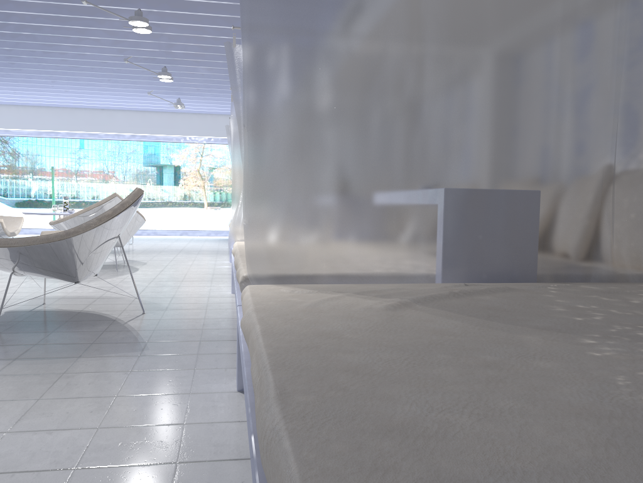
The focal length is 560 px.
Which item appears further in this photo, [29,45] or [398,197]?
[29,45]

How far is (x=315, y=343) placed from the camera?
1101mm

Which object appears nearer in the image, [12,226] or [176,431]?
[176,431]

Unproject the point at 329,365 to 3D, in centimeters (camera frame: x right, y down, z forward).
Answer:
(1, 21, 95)

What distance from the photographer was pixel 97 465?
4.65 feet

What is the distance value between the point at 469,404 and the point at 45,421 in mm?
1442

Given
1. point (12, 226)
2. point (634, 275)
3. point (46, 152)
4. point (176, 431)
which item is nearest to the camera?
point (176, 431)

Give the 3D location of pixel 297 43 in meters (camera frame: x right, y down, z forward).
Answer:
(-0.09, -0.71, 2.01)

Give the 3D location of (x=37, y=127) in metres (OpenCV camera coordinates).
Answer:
(-5.41, -2.16, 10.60)

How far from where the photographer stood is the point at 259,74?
200 cm

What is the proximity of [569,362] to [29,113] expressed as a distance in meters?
11.6

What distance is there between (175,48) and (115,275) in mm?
2971

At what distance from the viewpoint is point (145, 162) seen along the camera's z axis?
41.6ft

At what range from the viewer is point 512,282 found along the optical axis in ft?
7.26

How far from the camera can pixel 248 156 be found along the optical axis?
202 cm

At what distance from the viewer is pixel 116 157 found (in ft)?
41.2

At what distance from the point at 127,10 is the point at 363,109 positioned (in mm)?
4356

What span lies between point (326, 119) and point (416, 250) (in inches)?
23.6

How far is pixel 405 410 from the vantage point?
74cm

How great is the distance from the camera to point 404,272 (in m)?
2.14

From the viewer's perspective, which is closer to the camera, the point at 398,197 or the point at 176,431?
the point at 176,431

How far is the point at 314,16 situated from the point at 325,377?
1.54 m

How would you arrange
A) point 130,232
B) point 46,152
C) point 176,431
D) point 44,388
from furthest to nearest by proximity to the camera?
point 46,152, point 130,232, point 44,388, point 176,431
